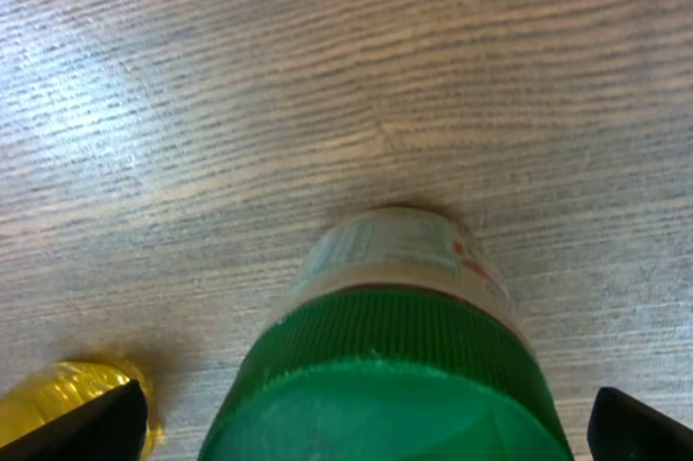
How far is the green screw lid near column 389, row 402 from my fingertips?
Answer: Something like 2.8 cm.
